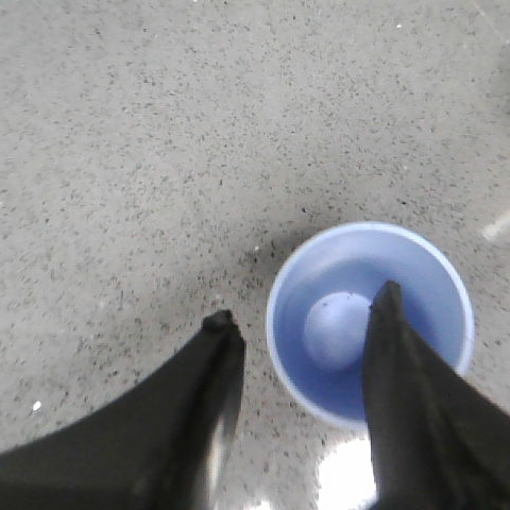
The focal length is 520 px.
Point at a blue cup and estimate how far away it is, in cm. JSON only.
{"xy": [328, 369], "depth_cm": 28.5}
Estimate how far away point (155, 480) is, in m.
0.06
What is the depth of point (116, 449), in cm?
6.7
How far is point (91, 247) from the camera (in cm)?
30.6
